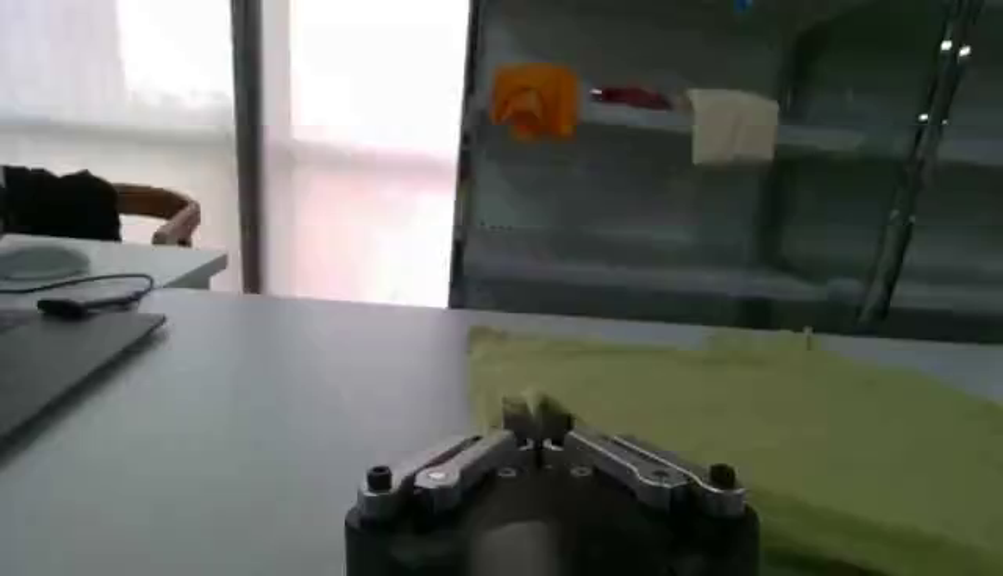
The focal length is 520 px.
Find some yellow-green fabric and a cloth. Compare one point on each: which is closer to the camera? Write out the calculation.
Yellow-green fabric: at (862, 448), depth ≈ 40.9 cm
Cloth: at (535, 94), depth ≈ 107.1 cm
Depths: 40.9 < 107.1
Closer: yellow-green fabric
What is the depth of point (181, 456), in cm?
32.0
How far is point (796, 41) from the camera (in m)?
1.444
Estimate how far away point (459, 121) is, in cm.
159.5
